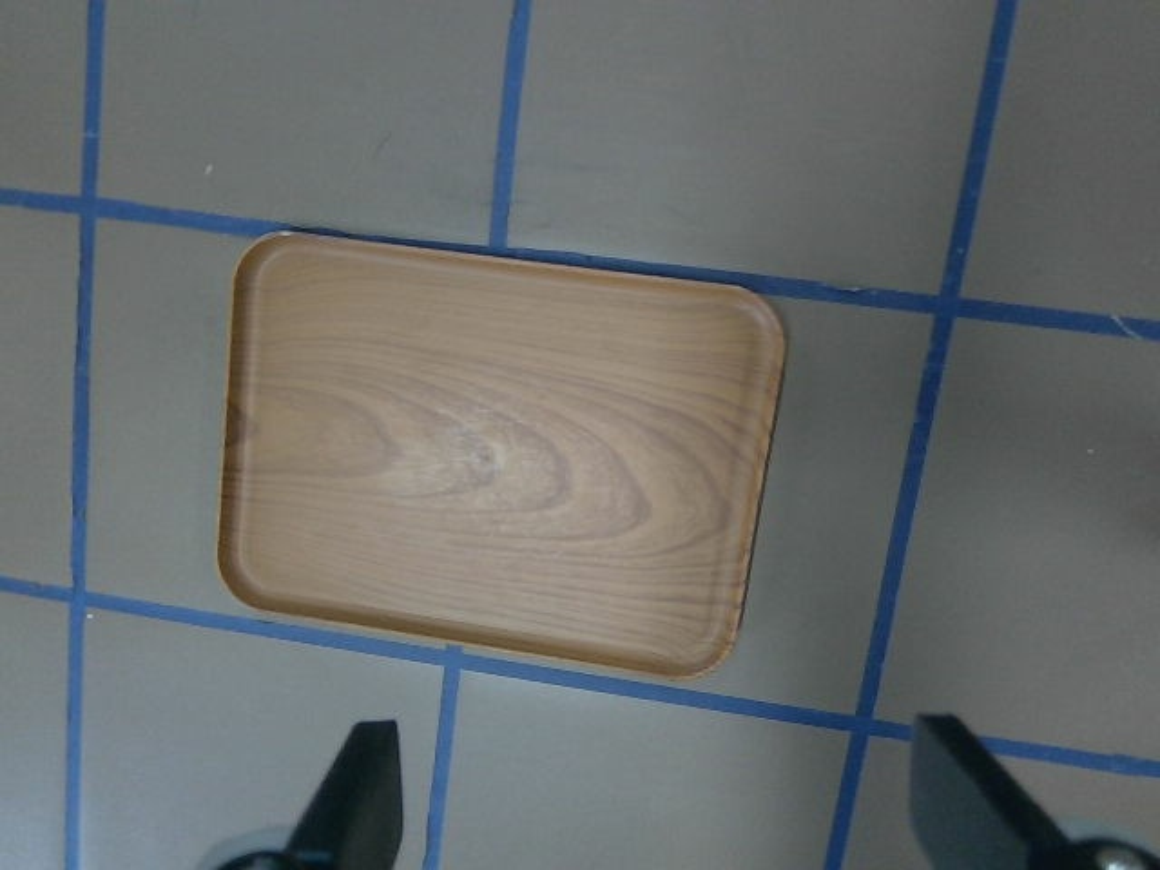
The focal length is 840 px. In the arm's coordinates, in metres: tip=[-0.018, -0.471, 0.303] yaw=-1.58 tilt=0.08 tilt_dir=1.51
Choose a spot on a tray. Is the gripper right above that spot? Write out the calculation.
Tray: pixel (490, 452)
Going straight down, the gripper lands at: (657, 478)
Error right in the picture ≈ -0.096 m
Error up in the picture ≈ 0.015 m
Picture right, in the arm's axes = (cos(yaw), sin(yaw)) = (cos(-1.58), sin(-1.58)) = (-0.009, -1.000)
Picture up, in the arm's axes = (-sin(yaw), cos(yaw)) = (1.000, -0.009)
Move = error right × picture right + error up × picture up = -0.096 × (-0.009, -1.000) + 0.015 × (1.000, -0.009) = (0.016, 0.096) m
Goal = tip + move = (-0.018, -0.471) + (0.016, 0.096) = (-0.002, -0.375) m
Length of the move = √(0.016² + 0.096²) = 0.097 m
Lined up (within 0.02 m)? 0.097 ≥ 0.02, so no
